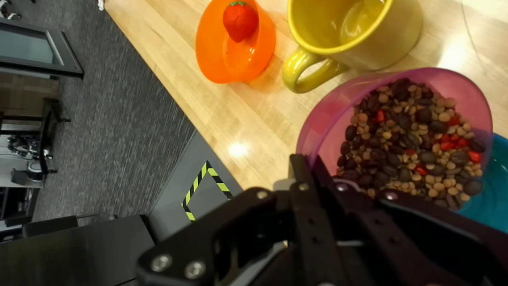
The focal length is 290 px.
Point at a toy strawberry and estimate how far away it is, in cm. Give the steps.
Position in the image: (240, 21)
Edges: (224, 27), (257, 12)
Size in the image = √((257 - 224)² + (27 - 12)²) = 36 px
Physical size ≈ 4.6 cm
Distance = focal length · physical size / size in the image = 290 · 4.6 / 36 = 37.1 cm
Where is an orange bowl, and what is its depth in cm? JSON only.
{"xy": [222, 52], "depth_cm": 43.5}
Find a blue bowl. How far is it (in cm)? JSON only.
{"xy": [496, 190], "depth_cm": 23.1}
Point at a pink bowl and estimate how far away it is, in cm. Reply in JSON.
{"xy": [448, 85], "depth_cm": 17.3}
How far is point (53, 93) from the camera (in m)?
3.861
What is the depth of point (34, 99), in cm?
374.6
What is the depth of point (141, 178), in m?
2.660
